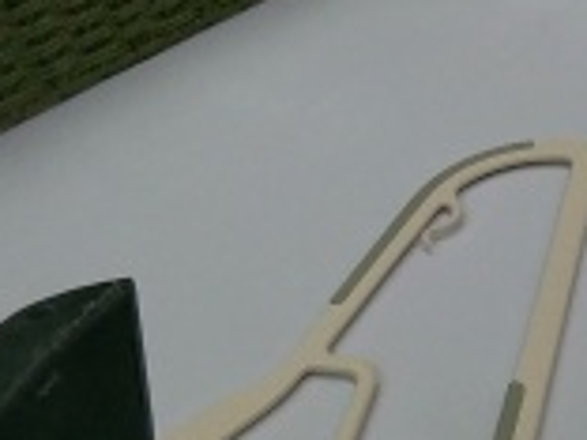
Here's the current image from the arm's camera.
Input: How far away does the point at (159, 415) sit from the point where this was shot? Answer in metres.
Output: 0.284m from the camera.
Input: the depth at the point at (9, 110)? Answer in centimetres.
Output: 46.7cm from the camera.
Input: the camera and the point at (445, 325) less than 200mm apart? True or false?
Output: False.
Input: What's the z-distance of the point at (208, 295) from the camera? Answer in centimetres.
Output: Its depth is about 32.6cm.
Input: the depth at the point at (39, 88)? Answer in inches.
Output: Its depth is about 18.6in.
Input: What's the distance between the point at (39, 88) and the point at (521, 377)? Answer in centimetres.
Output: Close to 32.3cm.
